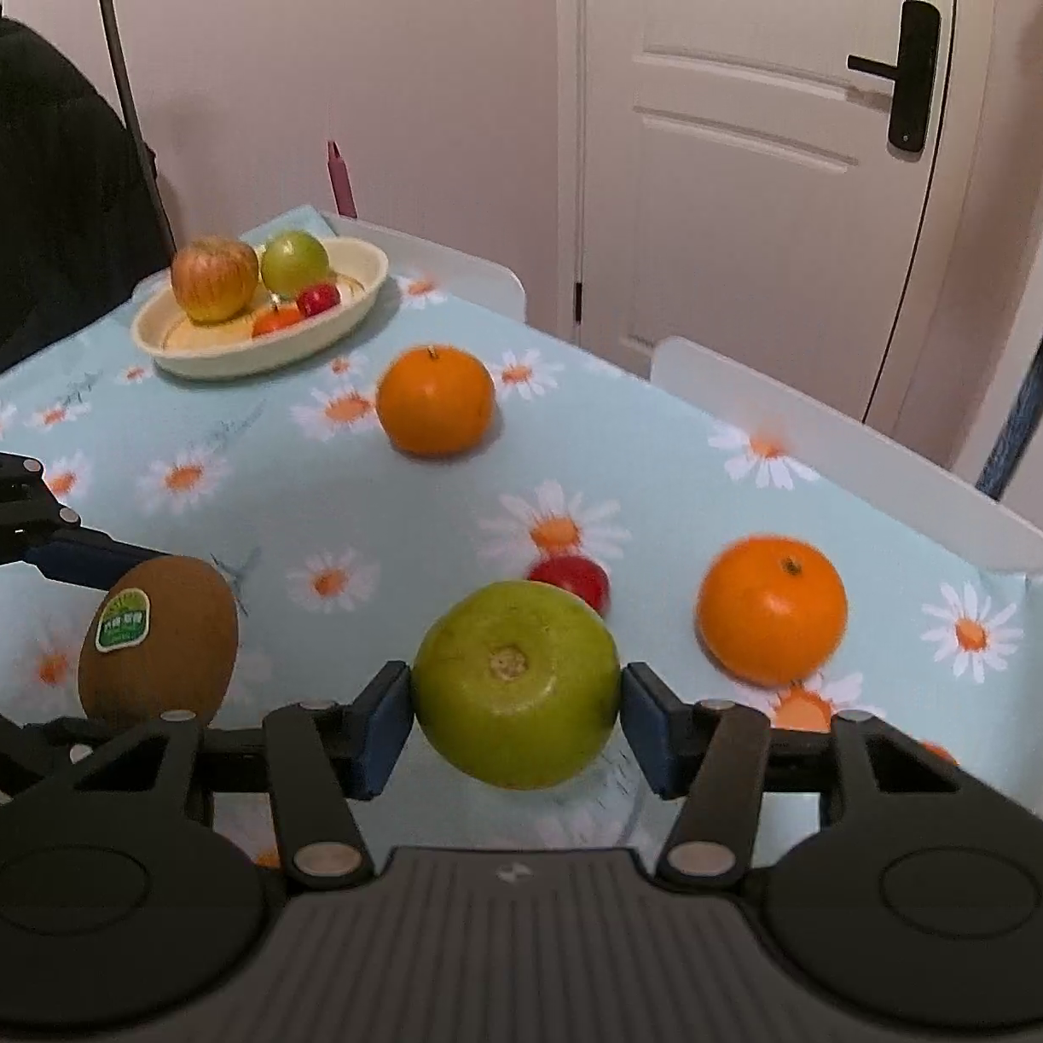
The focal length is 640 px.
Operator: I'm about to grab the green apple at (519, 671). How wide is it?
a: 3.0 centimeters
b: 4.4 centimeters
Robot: b
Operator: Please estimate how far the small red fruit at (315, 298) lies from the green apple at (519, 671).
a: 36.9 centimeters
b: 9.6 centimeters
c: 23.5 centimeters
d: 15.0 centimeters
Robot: a
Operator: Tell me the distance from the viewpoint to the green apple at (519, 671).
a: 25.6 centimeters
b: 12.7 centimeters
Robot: b
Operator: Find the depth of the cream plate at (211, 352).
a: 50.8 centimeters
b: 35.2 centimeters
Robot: b
